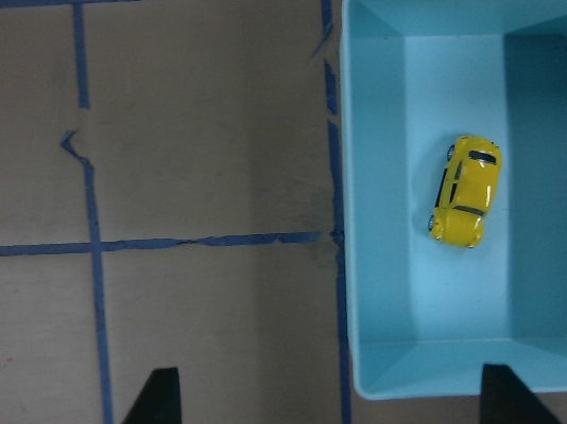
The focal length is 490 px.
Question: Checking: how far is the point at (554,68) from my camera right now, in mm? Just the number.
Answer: 459

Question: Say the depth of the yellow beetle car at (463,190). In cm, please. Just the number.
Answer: 43.7

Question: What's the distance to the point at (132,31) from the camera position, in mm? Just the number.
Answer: 465

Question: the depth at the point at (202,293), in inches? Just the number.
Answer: 19.2

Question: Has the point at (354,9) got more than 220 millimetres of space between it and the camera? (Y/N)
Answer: Y

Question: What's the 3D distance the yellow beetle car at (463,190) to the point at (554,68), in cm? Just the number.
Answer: 15.6

